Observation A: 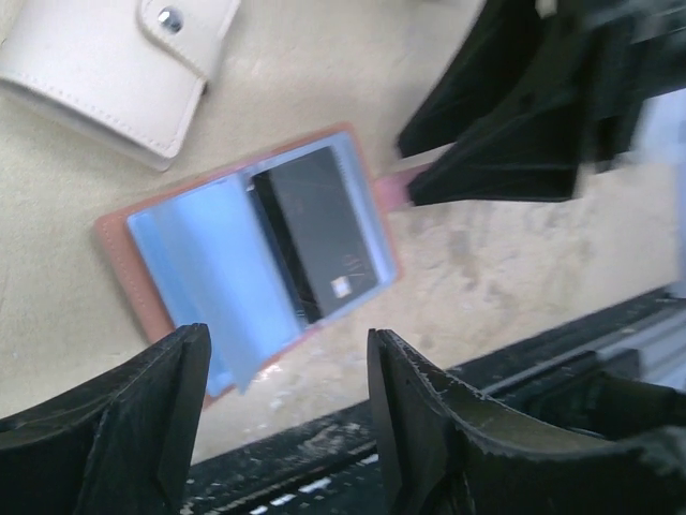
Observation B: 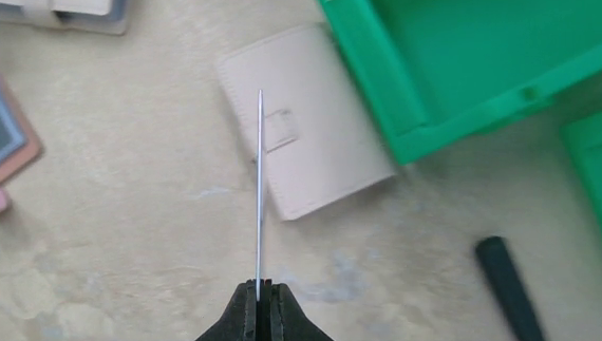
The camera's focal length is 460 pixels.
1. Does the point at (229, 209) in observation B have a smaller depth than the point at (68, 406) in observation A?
no
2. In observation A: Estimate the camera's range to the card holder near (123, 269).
20.0 cm
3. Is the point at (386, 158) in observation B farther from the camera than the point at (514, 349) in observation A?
no
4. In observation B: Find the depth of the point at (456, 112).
29.1 cm
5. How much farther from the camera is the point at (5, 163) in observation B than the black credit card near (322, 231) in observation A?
5.3 cm
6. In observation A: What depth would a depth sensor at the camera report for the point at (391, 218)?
30.7 cm
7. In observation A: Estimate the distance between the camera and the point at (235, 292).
22.7 cm
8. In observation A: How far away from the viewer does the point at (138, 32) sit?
18.3 cm
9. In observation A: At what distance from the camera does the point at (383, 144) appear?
30.3 cm
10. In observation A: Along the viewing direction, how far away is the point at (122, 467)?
7.7 cm
